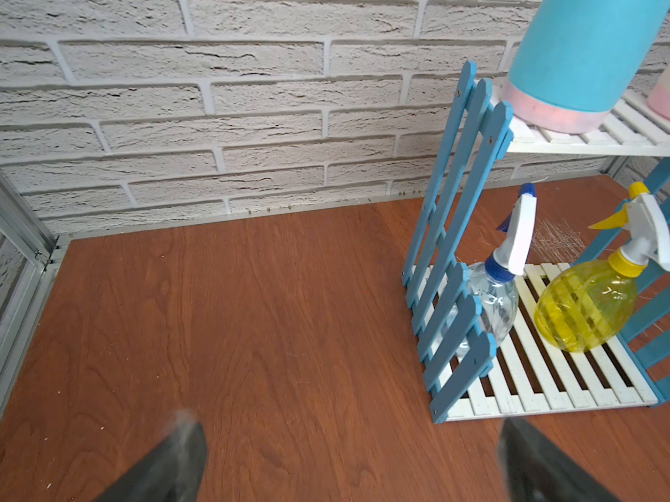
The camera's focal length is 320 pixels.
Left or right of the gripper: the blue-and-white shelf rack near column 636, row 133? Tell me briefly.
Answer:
The blue-and-white shelf rack near column 636, row 133 lies to the gripper's right.
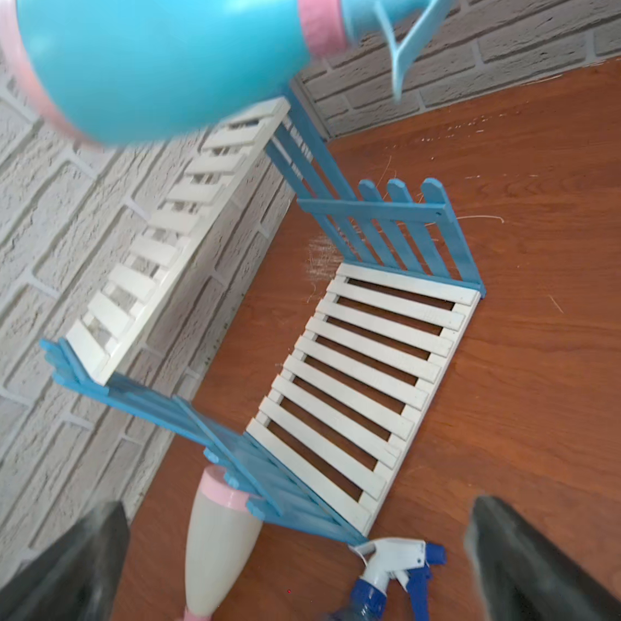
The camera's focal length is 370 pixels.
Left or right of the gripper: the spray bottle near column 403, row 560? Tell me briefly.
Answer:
The spray bottle near column 403, row 560 lies to the gripper's right.
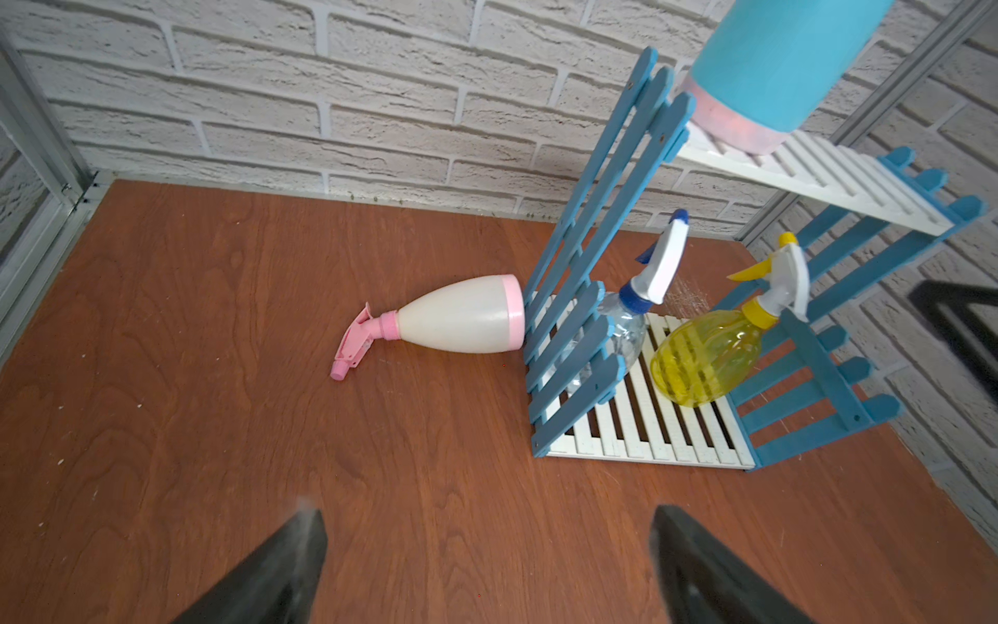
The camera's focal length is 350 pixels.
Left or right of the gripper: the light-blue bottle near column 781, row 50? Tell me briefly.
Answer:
The light-blue bottle near column 781, row 50 lies to the gripper's right.
